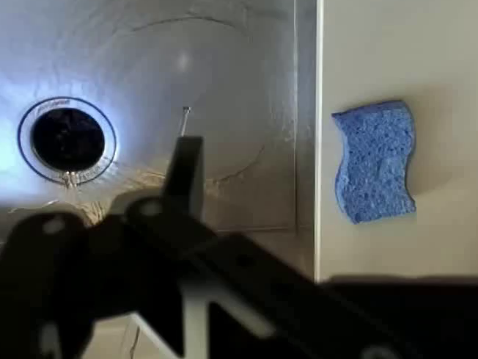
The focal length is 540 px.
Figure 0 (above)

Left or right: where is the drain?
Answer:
left
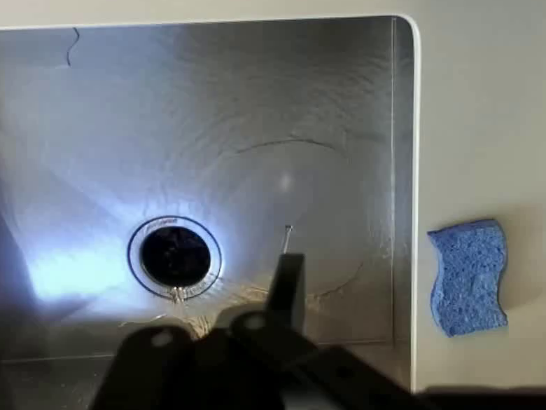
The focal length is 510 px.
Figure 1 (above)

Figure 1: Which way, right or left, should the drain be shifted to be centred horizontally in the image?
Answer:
right
